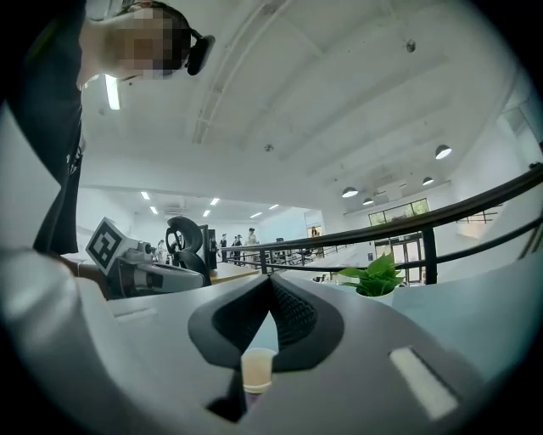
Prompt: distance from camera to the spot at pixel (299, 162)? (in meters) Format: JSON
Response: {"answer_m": 4.39}

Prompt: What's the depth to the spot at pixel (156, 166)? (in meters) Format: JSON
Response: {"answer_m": 2.08}

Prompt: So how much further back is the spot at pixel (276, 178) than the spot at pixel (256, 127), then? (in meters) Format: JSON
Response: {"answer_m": 1.37}

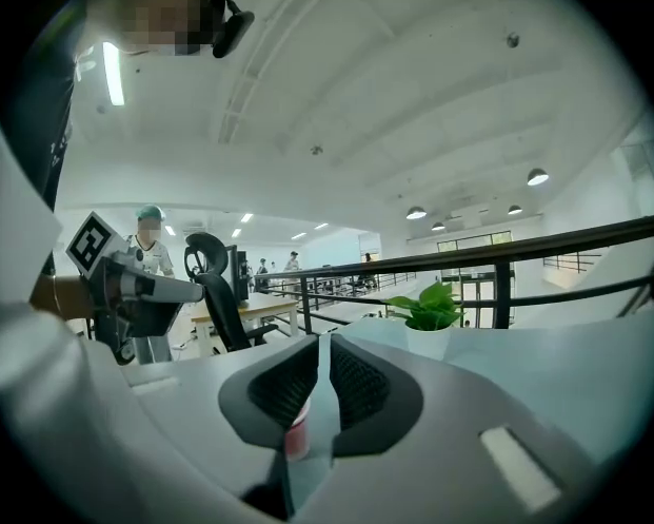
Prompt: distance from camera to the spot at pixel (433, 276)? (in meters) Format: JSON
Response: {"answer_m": 6.84}

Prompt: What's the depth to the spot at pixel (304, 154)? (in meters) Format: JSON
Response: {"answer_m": 3.21}

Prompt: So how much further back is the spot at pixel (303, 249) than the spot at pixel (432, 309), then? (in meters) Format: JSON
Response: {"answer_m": 5.51}

